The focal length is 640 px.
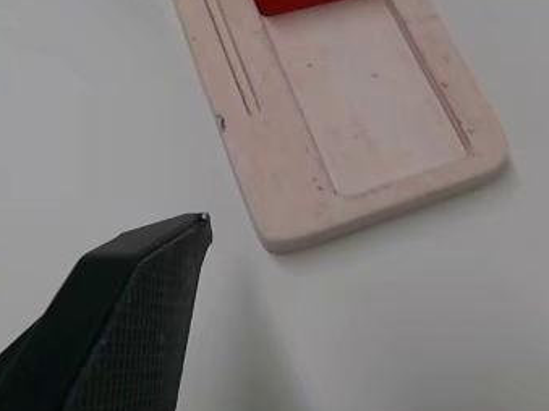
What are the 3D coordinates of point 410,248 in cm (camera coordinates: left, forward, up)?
(-3.1, 14.1, -1.0)

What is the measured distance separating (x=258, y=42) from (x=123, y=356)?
102 mm

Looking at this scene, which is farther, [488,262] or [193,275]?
[488,262]

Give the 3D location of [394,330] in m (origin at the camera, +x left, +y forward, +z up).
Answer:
(-0.026, 0.135, -0.027)

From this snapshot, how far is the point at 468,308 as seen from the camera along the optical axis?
0.136 metres

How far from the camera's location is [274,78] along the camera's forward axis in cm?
15.2

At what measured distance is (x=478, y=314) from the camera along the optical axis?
135 mm

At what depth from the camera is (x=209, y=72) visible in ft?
0.506

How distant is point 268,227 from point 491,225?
0.052 m

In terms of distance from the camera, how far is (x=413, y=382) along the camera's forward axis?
0.427 ft

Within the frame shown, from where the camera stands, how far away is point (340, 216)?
0.135 meters

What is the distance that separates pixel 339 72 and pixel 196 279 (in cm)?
7.5

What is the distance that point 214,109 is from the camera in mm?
150

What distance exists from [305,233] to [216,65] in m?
0.049

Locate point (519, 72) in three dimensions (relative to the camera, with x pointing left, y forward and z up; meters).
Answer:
(-0.064, 0.160, 0.035)

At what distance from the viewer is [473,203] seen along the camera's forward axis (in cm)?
14.4

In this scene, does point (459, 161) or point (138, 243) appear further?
point (459, 161)

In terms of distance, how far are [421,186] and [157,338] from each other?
74 mm

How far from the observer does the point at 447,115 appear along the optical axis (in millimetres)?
149

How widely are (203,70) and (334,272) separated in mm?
58

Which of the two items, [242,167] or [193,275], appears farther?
[242,167]
